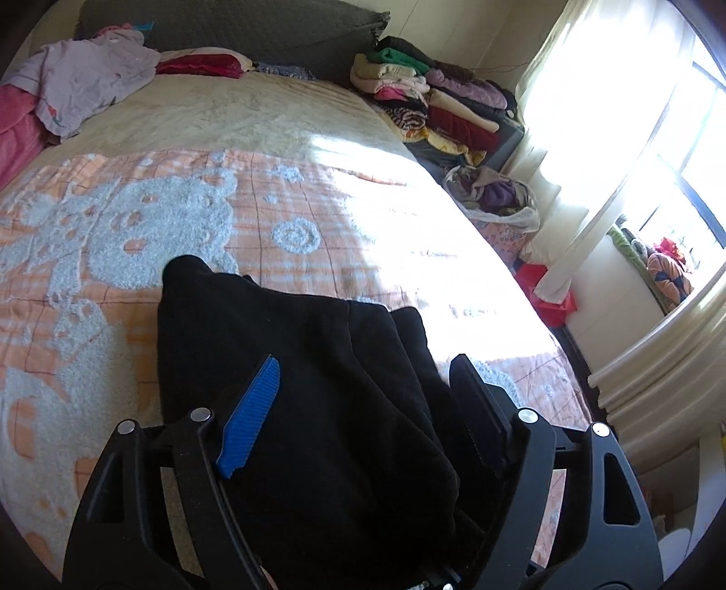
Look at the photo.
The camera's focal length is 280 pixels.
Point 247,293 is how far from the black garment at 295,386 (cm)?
7.9
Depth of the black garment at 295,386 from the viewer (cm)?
16.2
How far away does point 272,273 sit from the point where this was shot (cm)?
27.9
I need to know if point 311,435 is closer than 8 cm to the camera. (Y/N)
N
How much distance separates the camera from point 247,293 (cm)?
19.5
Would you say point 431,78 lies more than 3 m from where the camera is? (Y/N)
N
